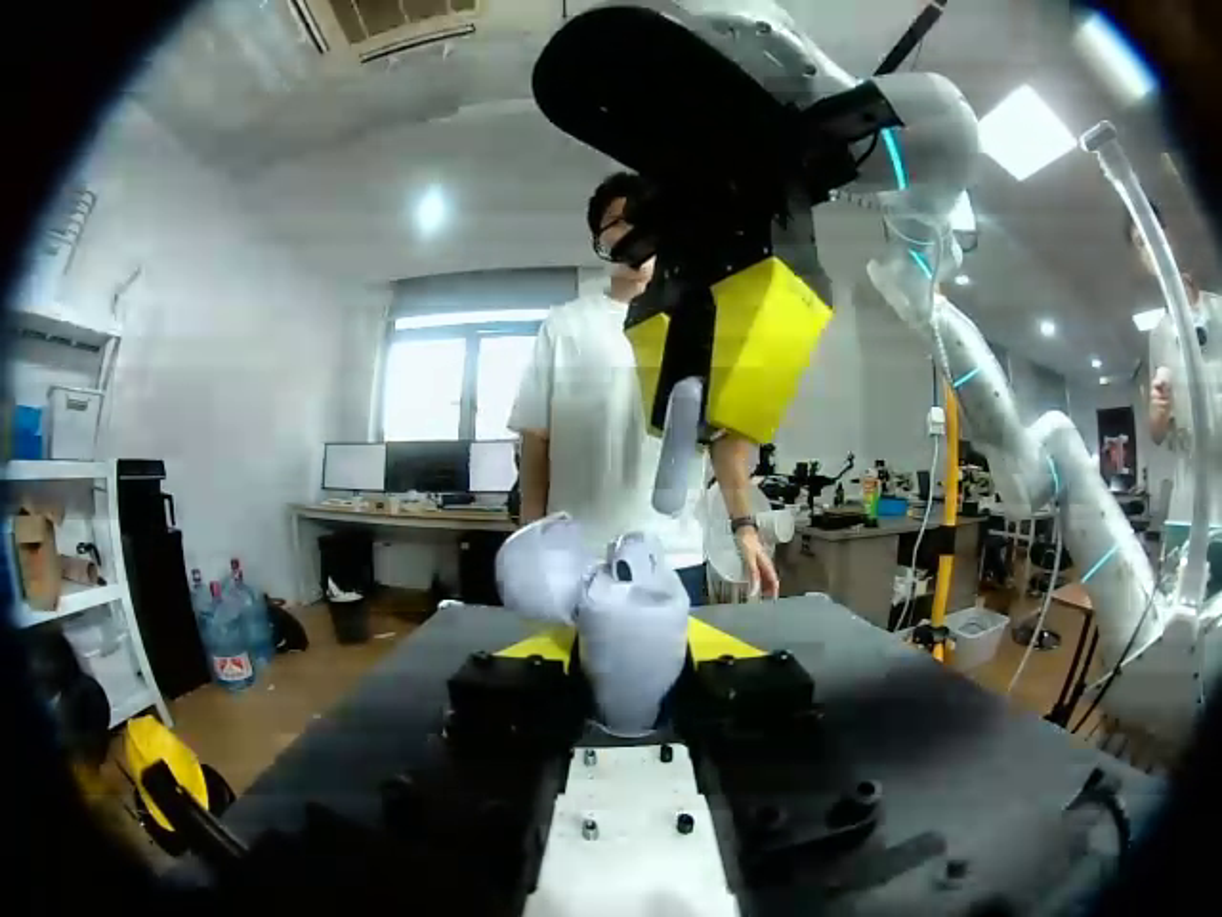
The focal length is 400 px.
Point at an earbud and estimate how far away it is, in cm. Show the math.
Pixel: (678, 449)
Edges: (667, 515), (690, 377)
Span in the image = sqrt((690 - 667)^2 + (515 - 377)^2) = 140 px
True span ≈ 3.4 cm
Distance = focal length * true span / span in the image = 400 * 3.4 / 140 = 9.7 cm
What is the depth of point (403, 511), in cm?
203.7
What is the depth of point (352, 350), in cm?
265.8
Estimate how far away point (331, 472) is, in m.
2.28
